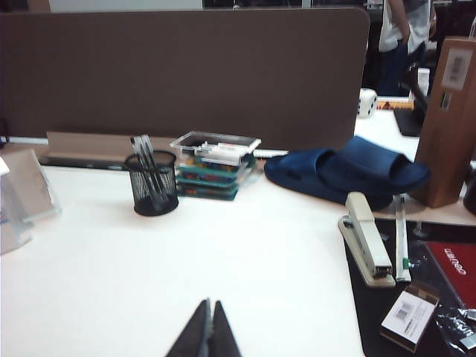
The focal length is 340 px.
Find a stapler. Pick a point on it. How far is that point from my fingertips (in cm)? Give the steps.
Where the fingertips would meet: pixel (210, 309), depth ≈ 9.6 cm
Stapler: pixel (358, 227), depth ≈ 49.9 cm
Forward = object depth - fingertip depth = 49.9 - 9.6 = 40.3 cm
Right of the fingertips ≈ 17.9 cm
Down from the fingertips ≈ 3.6 cm
Total distance = sqrt(forward^2 + right^2 + down^2) = sqrt(40.3^2 + 17.9^2 + 3.6^2) = 44.2 cm
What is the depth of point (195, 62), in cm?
77.9
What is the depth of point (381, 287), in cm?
44.6
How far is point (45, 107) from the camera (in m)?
0.906
